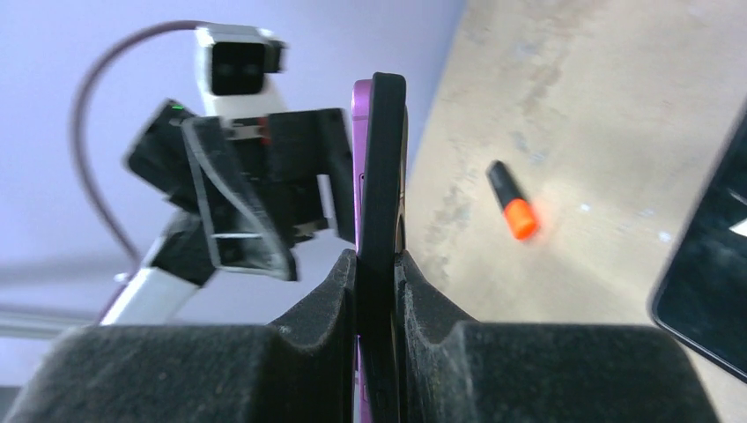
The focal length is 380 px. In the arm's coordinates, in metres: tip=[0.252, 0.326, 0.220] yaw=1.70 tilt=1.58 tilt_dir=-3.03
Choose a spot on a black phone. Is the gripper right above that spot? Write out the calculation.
Black phone: pixel (698, 304)
Where the gripper would land: (721, 326)
Error right in the picture ~ -0.004 m
Error up in the picture ~ 0.014 m
Picture right, in the arm's axes = (cos(yaw), sin(yaw)) = (cos(1.70), sin(1.70)) = (-0.129, 0.992)
Picture up, in the arm's axes = (-sin(yaw), cos(yaw)) = (-0.992, -0.129)
Move = error right * picture right + error up * picture up = -0.004 * (-0.129, 0.992) + 0.014 * (-0.992, -0.129) = (-0.013, -0.006) m
Target = tip + move = (0.252, 0.326) + (-0.013, -0.006) = (0.239, 0.320) m
Distance to move = sqrt((-0.013)**2 + (-0.006)**2) = 0.014 m
Lined up (within 0.02 m)? 0.014 < 0.02, so yes
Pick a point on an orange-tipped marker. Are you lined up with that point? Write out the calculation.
Orange-tipped marker: pixel (520, 216)
Where the gripper would land: (721, 326)
Error right in the picture ~ -0.100 m
Error up in the picture ~ 0.151 m
Picture right, in the arm's axes = (cos(yaw), sin(yaw)) = (cos(1.70), sin(1.70)) = (-0.129, 0.992)
Picture up, in the arm's axes = (-sin(yaw), cos(yaw)) = (-0.992, -0.129)
Move = error right * picture right + error up * picture up = -0.100 * (-0.129, 0.992) + 0.151 * (-0.992, -0.129) = (-0.137, -0.119) m
Target = tip + move = (0.252, 0.326) + (-0.137, -0.119) = (0.115, 0.207) m
Distance to move = sqrt((-0.137)**2 + (-0.119)**2) = 0.181 m
Lined up (within 0.02 m)? 0.181 >= 0.02, so no
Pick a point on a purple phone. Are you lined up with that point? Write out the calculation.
Purple phone: pixel (361, 88)
Where the gripper would land: (721, 326)
Error right in the picture ~ 0.048 m (as if seen from straight overhead; perspective puts the point's pixel left of the landing spot)
Error up in the picture ~ 0.033 m
Picture right, in the arm's axes = (cos(yaw), sin(yaw)) = (cos(1.70), sin(1.70)) = (-0.129, 0.992)
Picture up, in the arm's axes = (-sin(yaw), cos(yaw)) = (-0.992, -0.129)
Move = error right * picture right + error up * picture up = 0.048 * (-0.129, 0.992) + 0.033 * (-0.992, -0.129) = (-0.039, 0.043) m
Target = tip + move = (0.252, 0.326) + (-0.039, 0.043) = (0.213, 0.369) m
Distance to move = sqrt((-0.039)**2 + 0.043**2) = 0.058 m
Lined up (within 0.02 m)? 0.058 >= 0.02, so no
